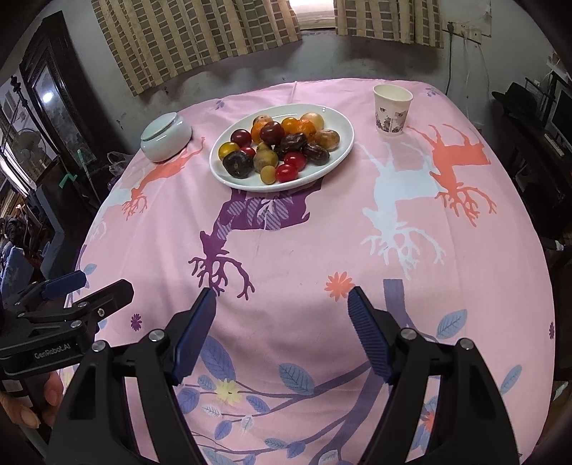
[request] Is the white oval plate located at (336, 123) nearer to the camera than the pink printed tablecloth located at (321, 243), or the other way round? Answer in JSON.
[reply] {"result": "pink printed tablecloth"}
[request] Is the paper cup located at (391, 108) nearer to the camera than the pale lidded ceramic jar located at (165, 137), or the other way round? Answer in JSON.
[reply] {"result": "paper cup"}
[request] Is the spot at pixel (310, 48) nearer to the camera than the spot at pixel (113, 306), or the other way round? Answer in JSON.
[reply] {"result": "spot at pixel (113, 306)"}
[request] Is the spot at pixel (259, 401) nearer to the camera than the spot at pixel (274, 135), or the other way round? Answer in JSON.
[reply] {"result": "spot at pixel (259, 401)"}
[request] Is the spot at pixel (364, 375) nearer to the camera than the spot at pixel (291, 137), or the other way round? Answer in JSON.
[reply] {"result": "spot at pixel (364, 375)"}
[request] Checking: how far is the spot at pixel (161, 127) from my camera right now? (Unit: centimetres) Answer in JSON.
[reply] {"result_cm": 41}
